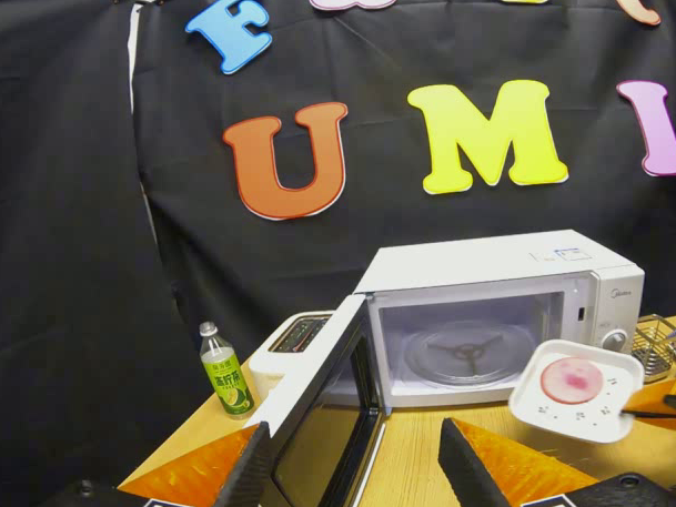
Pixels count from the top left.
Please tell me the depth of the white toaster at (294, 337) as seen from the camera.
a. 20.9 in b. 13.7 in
a.
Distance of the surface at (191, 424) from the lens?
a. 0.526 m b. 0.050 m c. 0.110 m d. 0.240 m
a.
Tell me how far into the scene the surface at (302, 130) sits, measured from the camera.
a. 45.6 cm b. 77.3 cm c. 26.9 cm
b.
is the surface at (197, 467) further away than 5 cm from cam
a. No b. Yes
b.
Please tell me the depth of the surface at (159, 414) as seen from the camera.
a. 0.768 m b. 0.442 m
a.
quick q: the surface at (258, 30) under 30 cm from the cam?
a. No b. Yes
a.
